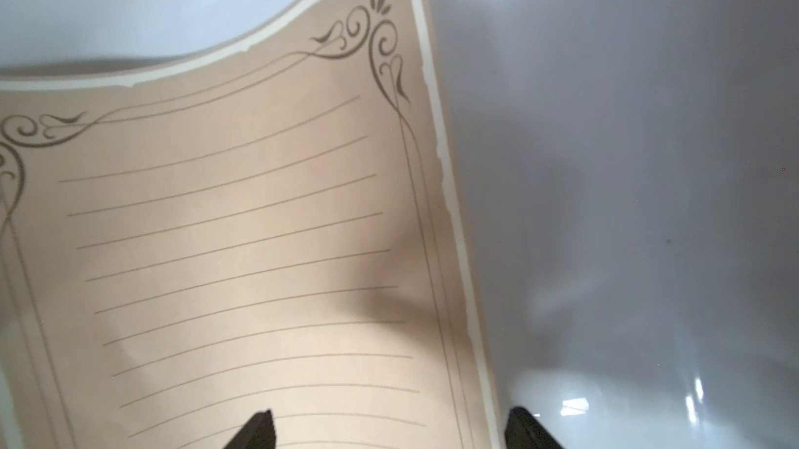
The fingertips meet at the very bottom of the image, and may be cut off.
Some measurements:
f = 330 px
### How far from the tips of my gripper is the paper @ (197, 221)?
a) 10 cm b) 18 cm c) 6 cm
a) 10 cm

